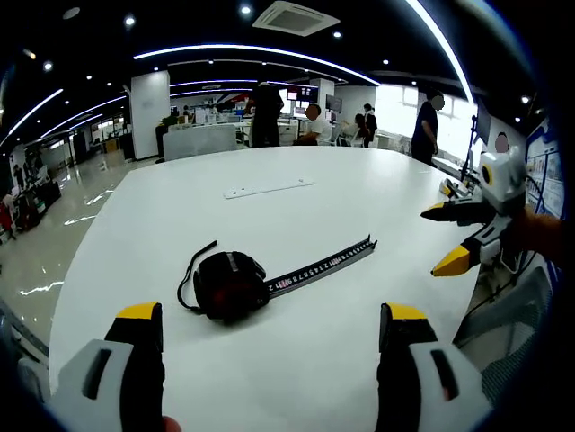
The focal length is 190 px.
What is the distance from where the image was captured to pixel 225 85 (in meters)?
5.397

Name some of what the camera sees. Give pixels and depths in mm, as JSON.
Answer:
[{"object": "case", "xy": [231, 286], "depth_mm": 193}]

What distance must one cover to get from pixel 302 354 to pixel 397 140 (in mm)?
5557

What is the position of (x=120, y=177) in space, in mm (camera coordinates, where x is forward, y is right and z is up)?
(3076, -3497, 953)

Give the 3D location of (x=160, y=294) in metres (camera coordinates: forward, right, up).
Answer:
(0.243, -0.187, -0.116)

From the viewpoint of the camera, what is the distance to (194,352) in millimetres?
178

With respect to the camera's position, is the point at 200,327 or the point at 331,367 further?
the point at 200,327

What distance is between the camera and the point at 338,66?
13.141ft

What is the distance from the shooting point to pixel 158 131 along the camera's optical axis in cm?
394.1

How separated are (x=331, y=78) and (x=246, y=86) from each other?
318.2 centimetres

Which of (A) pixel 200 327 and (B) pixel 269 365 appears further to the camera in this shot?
(A) pixel 200 327

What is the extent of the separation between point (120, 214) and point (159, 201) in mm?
140

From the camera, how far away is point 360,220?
44.5 centimetres

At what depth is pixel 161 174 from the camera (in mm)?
730

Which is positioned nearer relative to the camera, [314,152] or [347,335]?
[347,335]

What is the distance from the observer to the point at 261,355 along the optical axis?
0.609 ft

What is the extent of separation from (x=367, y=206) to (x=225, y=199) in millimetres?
410

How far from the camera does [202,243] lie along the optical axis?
0.357 m
